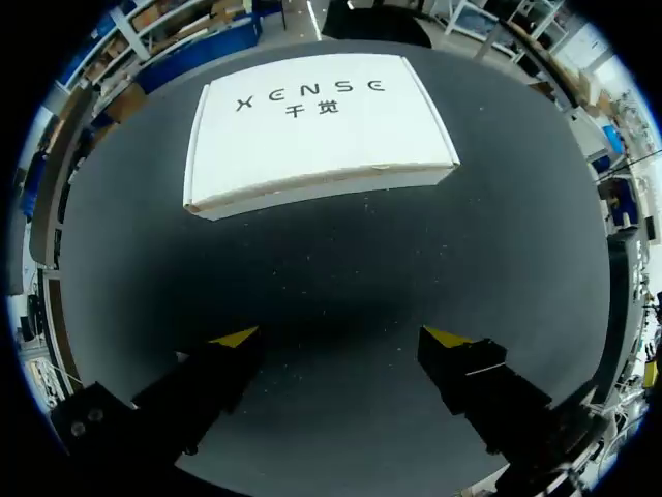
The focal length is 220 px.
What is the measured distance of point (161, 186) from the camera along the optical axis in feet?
0.545

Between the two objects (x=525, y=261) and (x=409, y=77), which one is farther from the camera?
(x=525, y=261)

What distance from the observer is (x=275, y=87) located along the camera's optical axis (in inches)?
5.48

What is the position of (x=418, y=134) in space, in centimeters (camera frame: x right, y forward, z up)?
(5.9, 14.0, 9.3)

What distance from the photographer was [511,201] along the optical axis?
18.2 cm

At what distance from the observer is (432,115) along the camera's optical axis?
0.468 ft

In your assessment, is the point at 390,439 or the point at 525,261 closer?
the point at 390,439

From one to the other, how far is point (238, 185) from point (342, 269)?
99 mm

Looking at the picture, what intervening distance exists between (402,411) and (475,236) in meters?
0.176

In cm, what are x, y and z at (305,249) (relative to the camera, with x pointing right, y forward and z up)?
(-2.7, 16.7, 0.6)

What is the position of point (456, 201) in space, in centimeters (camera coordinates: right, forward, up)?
(10.7, 17.7, 5.1)

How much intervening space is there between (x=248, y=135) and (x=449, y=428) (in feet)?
1.089

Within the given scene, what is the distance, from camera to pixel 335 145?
0.136 metres

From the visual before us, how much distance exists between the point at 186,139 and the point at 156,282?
15.8 cm

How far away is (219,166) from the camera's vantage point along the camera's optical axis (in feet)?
0.431

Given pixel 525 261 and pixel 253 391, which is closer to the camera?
pixel 253 391

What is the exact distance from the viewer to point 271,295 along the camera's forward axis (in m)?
0.163

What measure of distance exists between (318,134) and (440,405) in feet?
0.848

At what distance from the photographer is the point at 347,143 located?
0.136 m

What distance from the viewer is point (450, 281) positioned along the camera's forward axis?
0.559 feet

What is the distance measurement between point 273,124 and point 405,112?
0.104 metres
